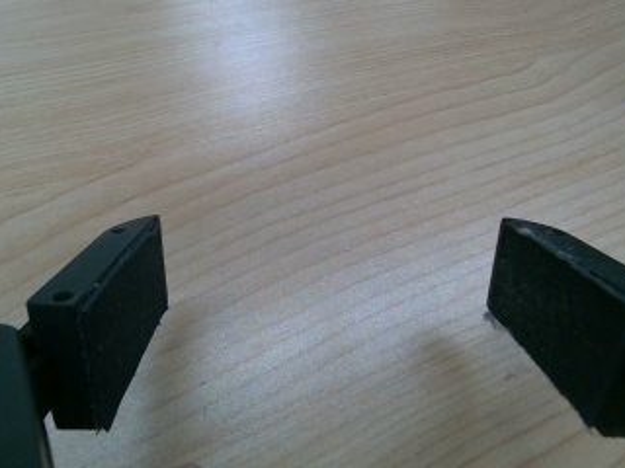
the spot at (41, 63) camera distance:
16.0 cm
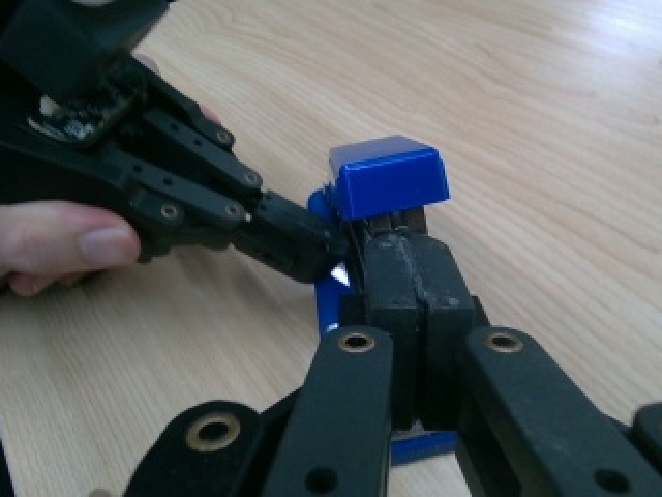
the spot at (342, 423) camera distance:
5.4 cm
